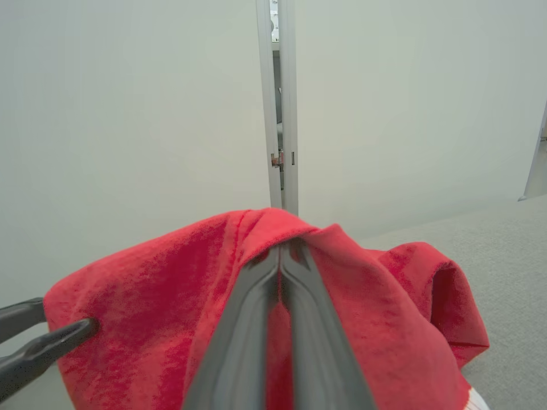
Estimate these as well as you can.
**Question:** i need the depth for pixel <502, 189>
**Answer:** Maybe 1.029 metres.

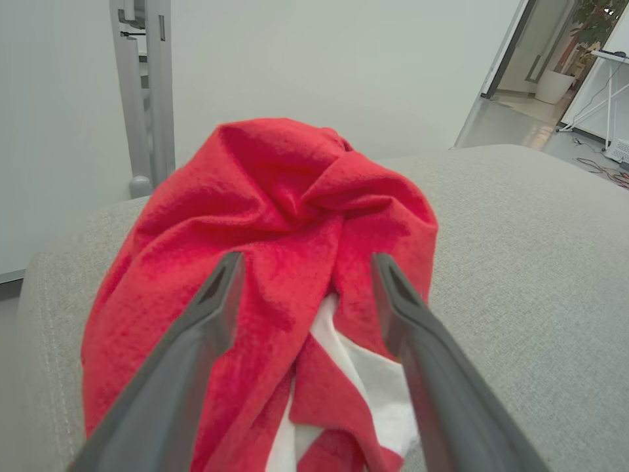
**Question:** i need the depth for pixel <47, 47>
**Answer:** Maybe 0.401 metres.

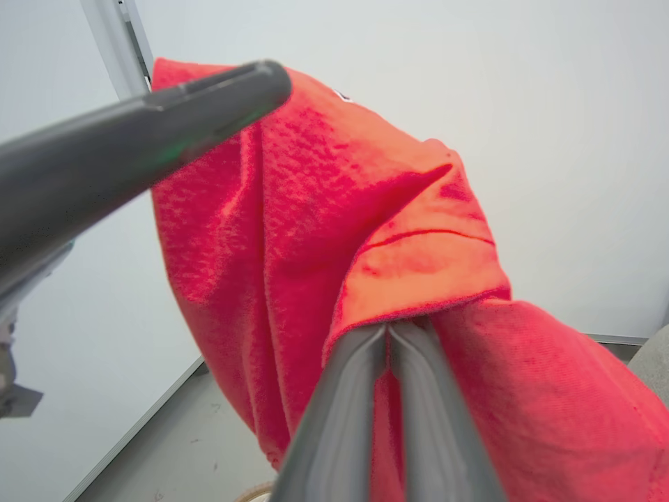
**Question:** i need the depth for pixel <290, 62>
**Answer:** Maybe 0.577 metres.

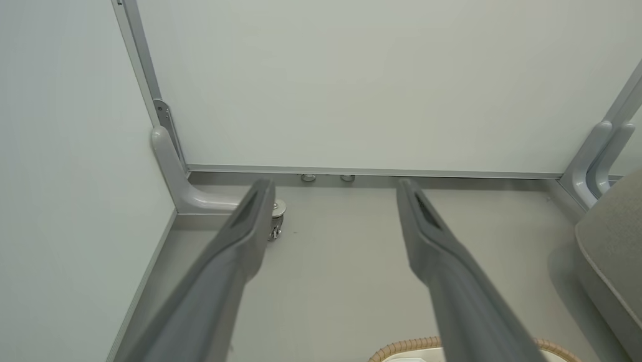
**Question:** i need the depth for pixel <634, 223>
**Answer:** Maybe 0.432 metres.

